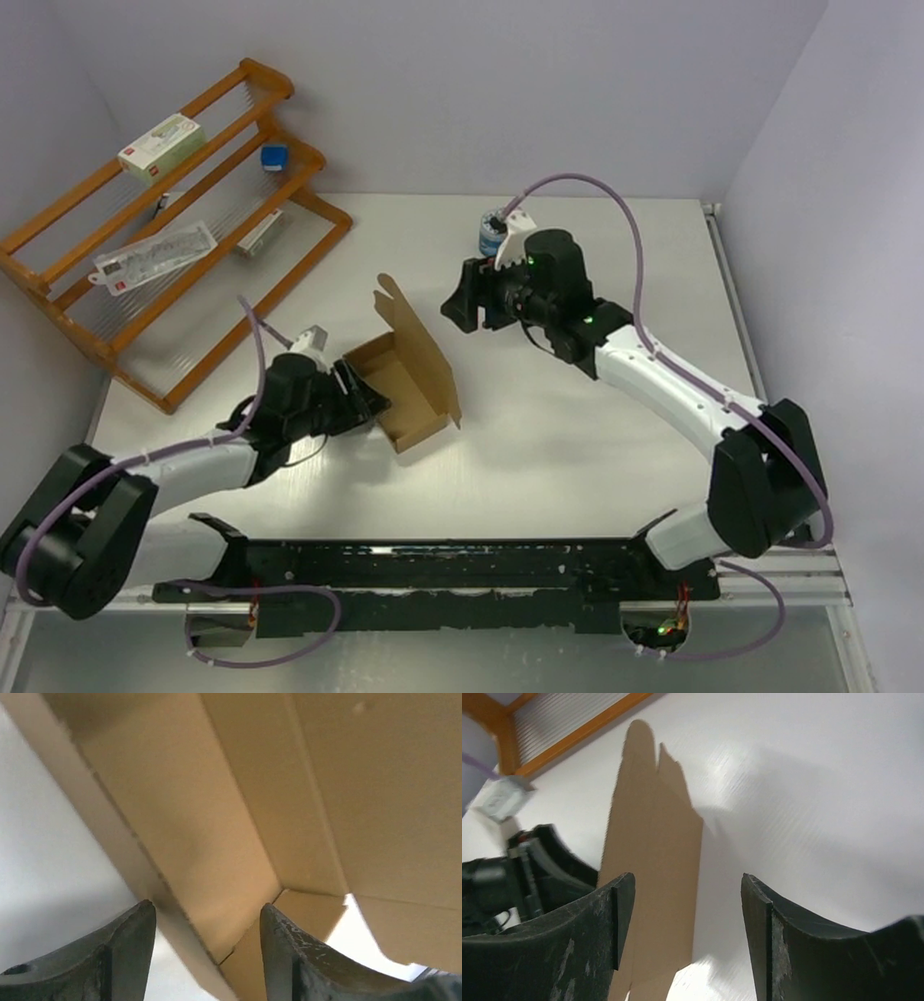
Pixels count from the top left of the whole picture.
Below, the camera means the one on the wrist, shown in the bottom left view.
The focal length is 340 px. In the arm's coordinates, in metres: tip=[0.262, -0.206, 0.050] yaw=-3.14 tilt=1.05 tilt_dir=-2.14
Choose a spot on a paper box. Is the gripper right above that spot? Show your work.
Paper box: at (328, 786)
Going straight down, the gripper lands at: (157, 897)
Offset right in the picture ≈ 0.050 m
Offset up in the picture ≈ 0.055 m
Picture right, in the arm's axes = (cos(yaw), sin(yaw)) = (cos(-3.14), sin(-3.14)) = (-1.000, -0.002)
Picture up, in the arm's axes = (-sin(yaw), cos(yaw)) = (0.002, -1.000)
Move = offset right × picture right + offset up × picture up = 0.050 × (-1.000, -0.002) + 0.055 × (0.002, -1.000) = (-0.050, -0.055) m
New position = tip + move = (0.262, -0.206) + (-0.050, -0.055) = (0.212, -0.261) m
Length of the move = √((-0.050)² + (-0.055)²) = 0.074 m
Lined up (within 0.02 m)? 0.074 ≥ 0.02, so no
